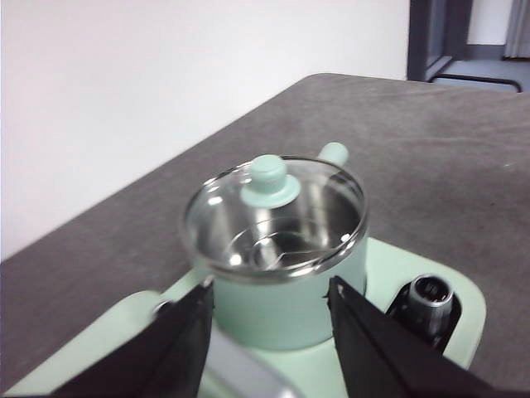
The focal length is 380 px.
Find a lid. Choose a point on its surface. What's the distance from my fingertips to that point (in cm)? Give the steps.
Where the fingertips would meet: at (274, 289), depth ≈ 12.3 cm
Lid: at (252, 209), depth ≈ 33.6 cm
Ahead = object depth − fingertip depth = 33.6 − 12.3 = 21.3 cm
Right of the fingertips ≈ -1.7 cm
Down from the fingertips ≈ -2.1 cm
Straight-line distance = √(ahead² + right² + down²) = √(21.3² + (-1.7)² + (-2.1)²) = 21.5 cm
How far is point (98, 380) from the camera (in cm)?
7.2
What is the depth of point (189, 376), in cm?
9.8
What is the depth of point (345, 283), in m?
0.110
